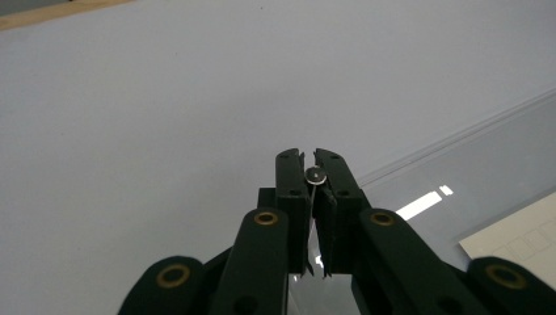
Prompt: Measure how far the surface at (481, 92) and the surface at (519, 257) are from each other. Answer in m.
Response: 0.110 meters

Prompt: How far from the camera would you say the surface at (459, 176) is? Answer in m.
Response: 0.156 meters

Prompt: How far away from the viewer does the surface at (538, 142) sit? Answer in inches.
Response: 6.6 inches

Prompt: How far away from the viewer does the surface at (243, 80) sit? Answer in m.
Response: 0.195 meters

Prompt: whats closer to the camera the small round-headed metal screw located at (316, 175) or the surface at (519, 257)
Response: The small round-headed metal screw located at (316, 175)

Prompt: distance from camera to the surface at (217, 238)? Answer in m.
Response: 0.137 meters

